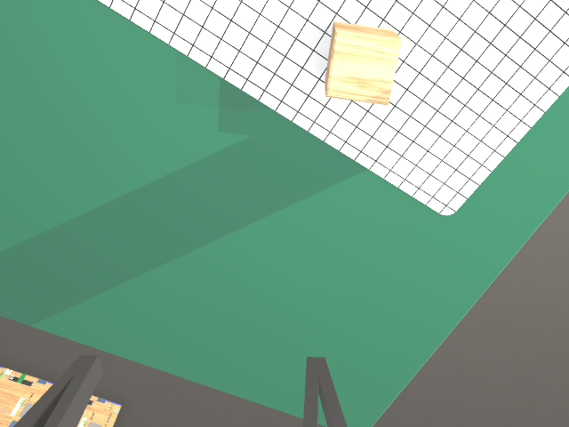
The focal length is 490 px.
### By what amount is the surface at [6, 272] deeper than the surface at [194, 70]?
0.091 meters farther.

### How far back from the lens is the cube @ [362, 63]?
It's roughly 0.291 meters from the lens.

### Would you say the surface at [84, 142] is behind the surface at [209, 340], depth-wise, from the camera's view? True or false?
False.

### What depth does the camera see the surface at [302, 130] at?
That's 0.355 meters.

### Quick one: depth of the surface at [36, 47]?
Maybe 0.339 meters.

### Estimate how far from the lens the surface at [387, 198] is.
Looks like 0.378 meters.

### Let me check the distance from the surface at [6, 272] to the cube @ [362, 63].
It's about 0.339 meters.

